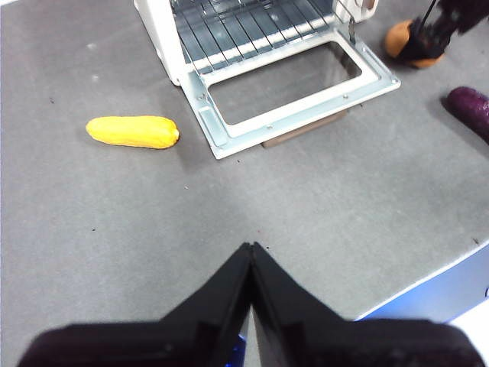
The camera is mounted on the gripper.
The gap from the gripper tips to the yellow ridged vegetable at pixel column 148, row 131 is around 41 cm.
